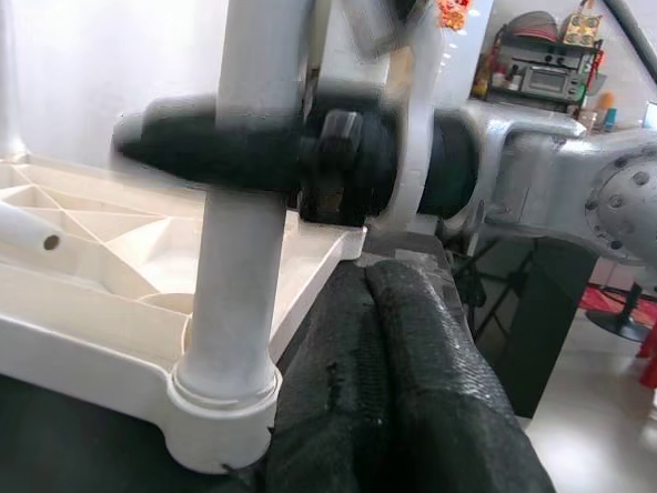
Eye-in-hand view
Input: For the log: distance between the point at x=147, y=363 and the point at x=123, y=460? (Unit: cm) Format: JSON
Output: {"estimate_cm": 5}
Input: what depth is the point at x=405, y=304 at
(Unit: cm) Format: JSON
Output: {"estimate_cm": 7}
Input: At what distance from the camera does the point at x=123, y=460 appear? (Unit: cm) Format: JSON
Output: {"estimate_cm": 22}
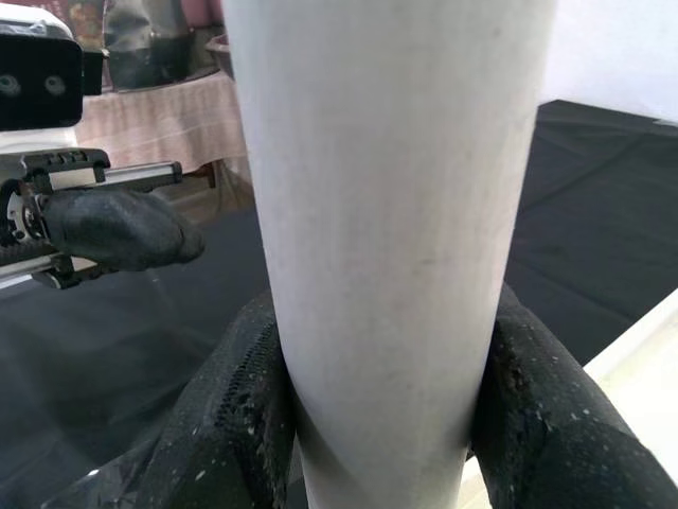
Input: For the log: distance between the point at x=89, y=183 and the point at x=235, y=55? (Unit: cm) Format: JSON
Output: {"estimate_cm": 17}
Input: what depth is the point at x=239, y=388 at
(Unit: cm) Format: JSON
Output: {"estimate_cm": 6}
Input: At what distance from the camera does the point at x=195, y=406 appear? (Unit: cm) Format: JSON
Output: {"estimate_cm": 6}
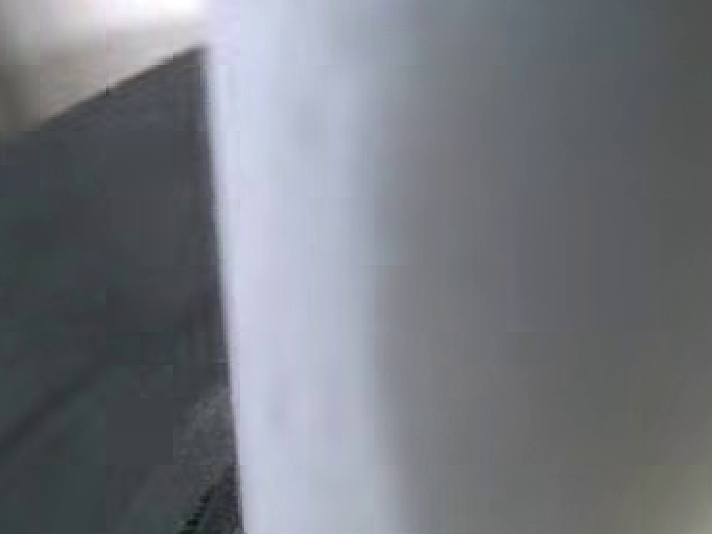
Input: For the log: distance between the point at x=447, y=518 and the point at x=307, y=67? (Unit: cm) Format: JSON
Output: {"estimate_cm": 3}
Input: what depth is the point at x=493, y=528 at
(Unit: cm) Format: JSON
Output: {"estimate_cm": 6}
Input: At what distance from the camera does the point at x=621, y=372 appear? (Unit: cm) Format: JSON
Output: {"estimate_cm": 5}
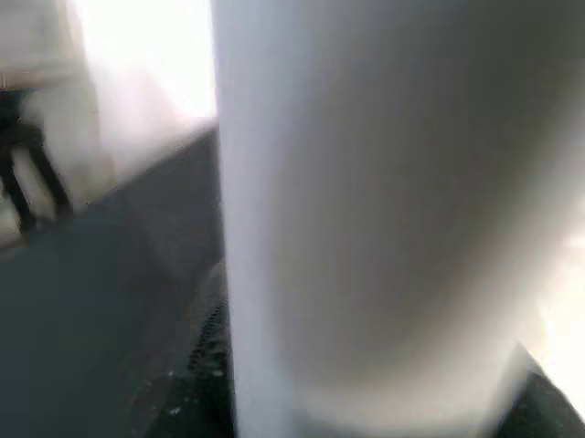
Input: For the log: distance between the point at x=74, y=51 and the point at x=191, y=401? (Unit: cm) Format: JSON
Output: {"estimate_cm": 94}
Input: what depth is the point at x=74, y=51 at
(Unit: cm) Format: JSON
Output: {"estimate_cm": 80}
Input: At what distance from the camera does the point at x=501, y=132 appear? (Unit: cm) Format: JSON
Output: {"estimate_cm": 4}
